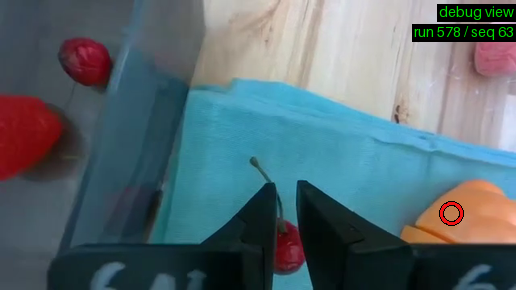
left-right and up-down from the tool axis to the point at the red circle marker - 70 mm right and 8 mm down
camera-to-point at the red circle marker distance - 109 mm
